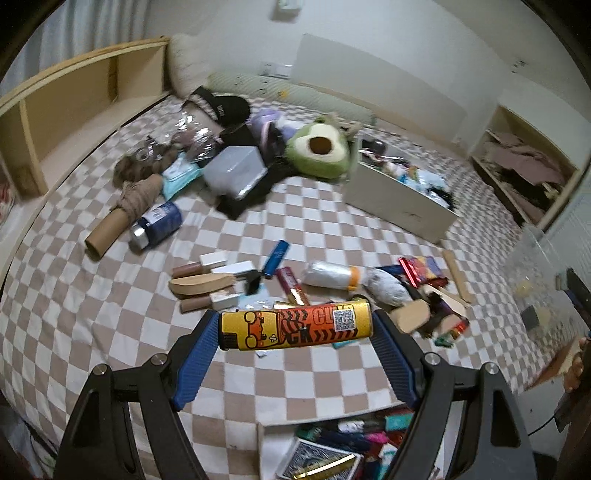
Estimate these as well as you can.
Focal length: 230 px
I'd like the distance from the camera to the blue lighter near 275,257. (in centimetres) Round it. 38 cm
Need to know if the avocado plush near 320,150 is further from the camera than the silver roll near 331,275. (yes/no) yes
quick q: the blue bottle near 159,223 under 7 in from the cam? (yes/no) no
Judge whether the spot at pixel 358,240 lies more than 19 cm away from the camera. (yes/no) yes
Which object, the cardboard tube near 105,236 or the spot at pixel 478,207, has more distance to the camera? the spot at pixel 478,207
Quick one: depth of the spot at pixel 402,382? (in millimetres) 65 mm
